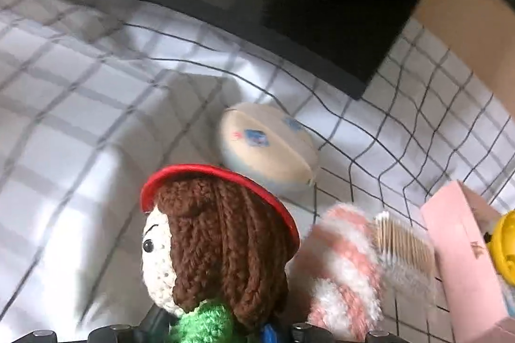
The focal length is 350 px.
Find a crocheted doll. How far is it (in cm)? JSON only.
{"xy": [219, 239], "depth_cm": 11.6}
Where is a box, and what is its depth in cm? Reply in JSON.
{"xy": [456, 215], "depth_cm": 33.1}
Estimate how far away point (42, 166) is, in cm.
18.3
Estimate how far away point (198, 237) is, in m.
0.115
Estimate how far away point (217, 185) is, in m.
0.119
